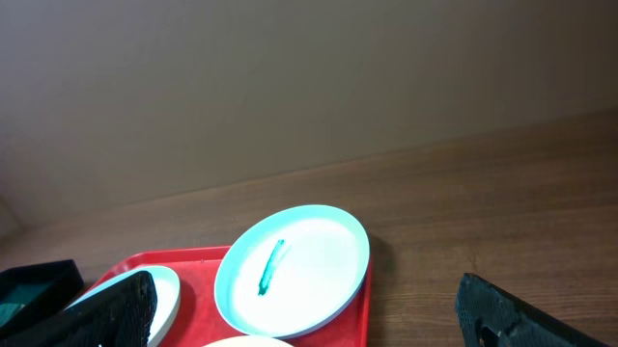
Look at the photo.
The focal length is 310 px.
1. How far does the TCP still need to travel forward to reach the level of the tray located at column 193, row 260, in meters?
Close to 0.294 m.
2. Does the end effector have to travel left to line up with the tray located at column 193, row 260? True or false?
true
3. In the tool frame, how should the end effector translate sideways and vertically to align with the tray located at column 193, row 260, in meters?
Shift 0.169 m to the left and 0.241 m down.
